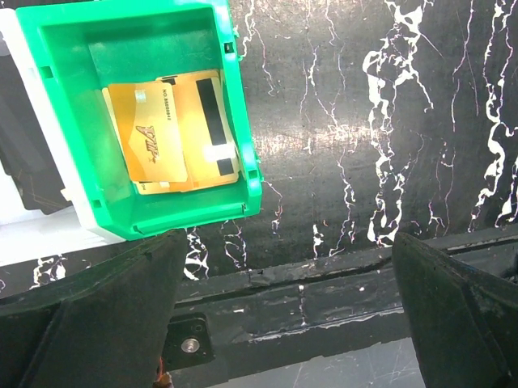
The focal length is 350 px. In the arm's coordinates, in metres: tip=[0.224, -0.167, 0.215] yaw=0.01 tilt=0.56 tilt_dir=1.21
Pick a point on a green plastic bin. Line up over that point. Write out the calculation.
Green plastic bin: at (105, 42)
Spot straight below the gripper: (253, 164)
Gap right in the picture ≈ -0.106 m
Gap up in the picture ≈ 0.086 m
Picture right, in the arm's axes = (cos(yaw), sin(yaw)) = (cos(0.01), sin(0.01)) = (1.000, 0.010)
Picture up, in the arm's axes = (-sin(yaw), cos(yaw)) = (-0.010, 1.000)
Move = gap right × picture right + gap up × picture up = -0.106 × (1.000, 0.010) + 0.086 × (-0.010, 1.000) = (-0.107, 0.085) m
Goal = tip + move = (0.224, -0.167) + (-0.107, 0.085) = (0.117, -0.082) m
Length of the move = √((-0.107)² + 0.085²) = 0.137 m
Lined up already (within 0.02 m)? 0.137 ≥ 0.02, so no
